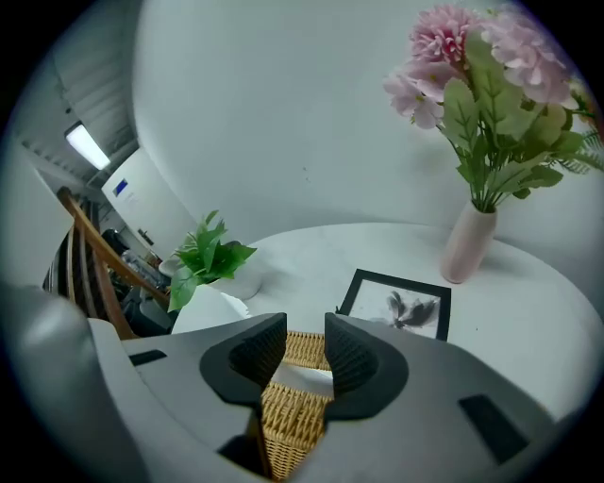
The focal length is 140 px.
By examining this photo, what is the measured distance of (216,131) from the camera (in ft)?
1.220

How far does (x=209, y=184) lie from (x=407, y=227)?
0.923m

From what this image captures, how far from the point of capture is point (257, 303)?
0.284m

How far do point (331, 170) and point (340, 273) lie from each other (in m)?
0.225

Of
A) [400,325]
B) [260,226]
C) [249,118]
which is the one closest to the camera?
[400,325]

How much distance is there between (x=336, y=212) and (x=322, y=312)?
26.2 cm

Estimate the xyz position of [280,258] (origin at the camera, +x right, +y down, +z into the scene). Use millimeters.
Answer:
(-59, 36, 360)

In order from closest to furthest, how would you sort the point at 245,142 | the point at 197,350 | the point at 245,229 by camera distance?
the point at 197,350, the point at 245,142, the point at 245,229

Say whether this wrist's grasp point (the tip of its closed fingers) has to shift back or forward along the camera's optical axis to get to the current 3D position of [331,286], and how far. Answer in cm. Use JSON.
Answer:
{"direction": "forward", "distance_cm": 14.4}

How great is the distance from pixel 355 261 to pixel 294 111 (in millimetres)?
333

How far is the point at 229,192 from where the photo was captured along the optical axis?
0.626m

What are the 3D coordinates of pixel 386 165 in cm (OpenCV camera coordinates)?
(15.6, -14.8, 22.6)

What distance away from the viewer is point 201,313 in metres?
0.319

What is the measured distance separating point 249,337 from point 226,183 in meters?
0.700

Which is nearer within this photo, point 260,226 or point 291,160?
point 291,160

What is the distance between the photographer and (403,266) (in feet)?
0.713

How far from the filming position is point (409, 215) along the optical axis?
0.878 feet

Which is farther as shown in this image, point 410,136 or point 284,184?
point 284,184

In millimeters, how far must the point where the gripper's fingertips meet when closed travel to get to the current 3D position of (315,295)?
152

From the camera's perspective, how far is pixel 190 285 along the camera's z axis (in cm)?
18.4

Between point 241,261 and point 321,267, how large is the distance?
0.160 m

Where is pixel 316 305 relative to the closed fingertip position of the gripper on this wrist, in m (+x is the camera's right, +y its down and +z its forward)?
(0.029, 0.053, 0.129)

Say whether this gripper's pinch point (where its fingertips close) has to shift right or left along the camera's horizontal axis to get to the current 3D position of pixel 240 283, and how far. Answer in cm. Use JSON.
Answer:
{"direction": "left", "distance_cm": 11.7}

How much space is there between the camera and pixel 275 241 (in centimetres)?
42.1

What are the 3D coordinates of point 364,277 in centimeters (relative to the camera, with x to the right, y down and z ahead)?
(10.3, 5.8, 22.7)

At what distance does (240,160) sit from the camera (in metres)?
0.428

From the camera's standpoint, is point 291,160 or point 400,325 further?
point 291,160
